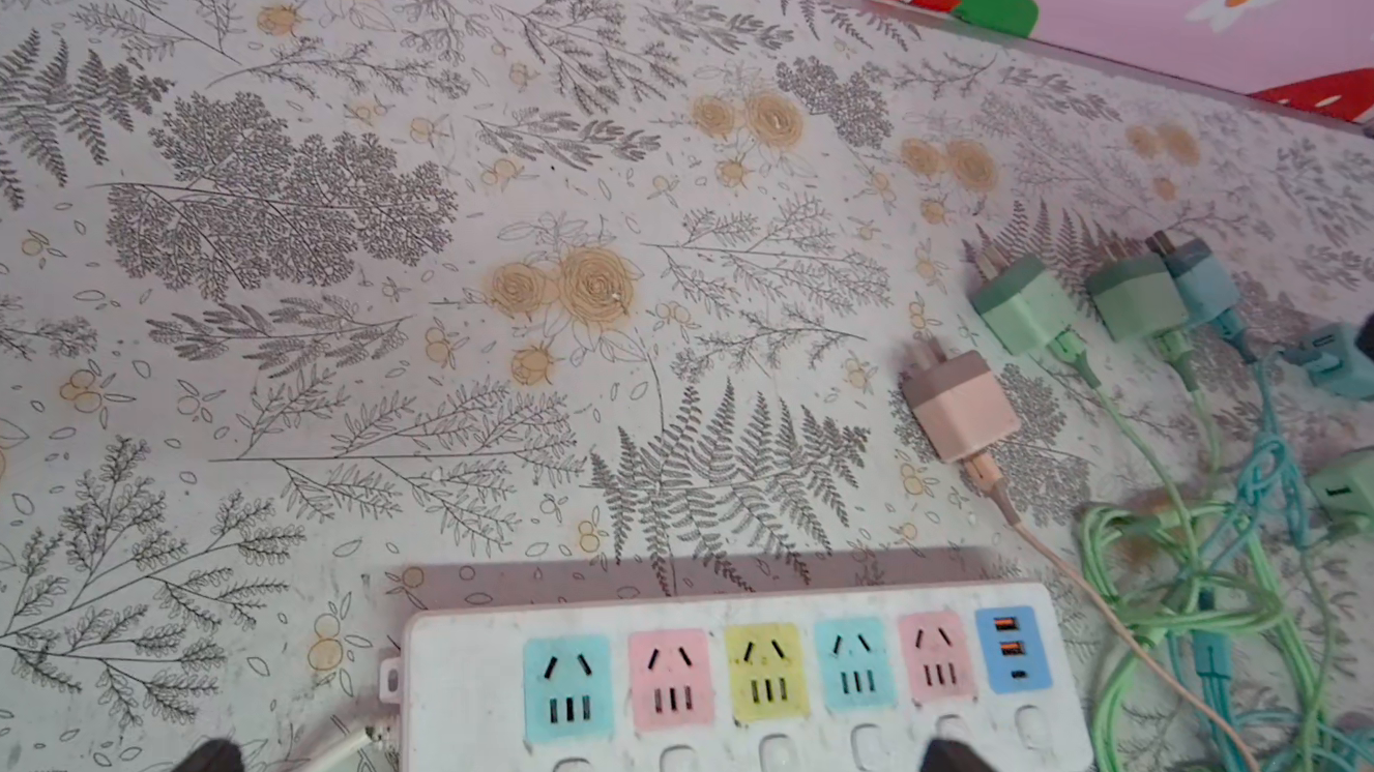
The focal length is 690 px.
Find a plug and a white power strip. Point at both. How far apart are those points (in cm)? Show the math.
Plug: at (958, 399), depth ~ 36.8 cm
White power strip: at (619, 719), depth ~ 26.7 cm
Offset across the image ~ 21.5 cm
Depth offset = 36.8 - 26.7 = 10.1 cm
Distance = sqrt(offset across the image**2 + depth offset**2) = sqrt(21.5**2 + 10.1**2) = 23.8 cm
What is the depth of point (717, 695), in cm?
27.9
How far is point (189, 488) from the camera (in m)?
0.284
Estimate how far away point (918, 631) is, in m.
0.310
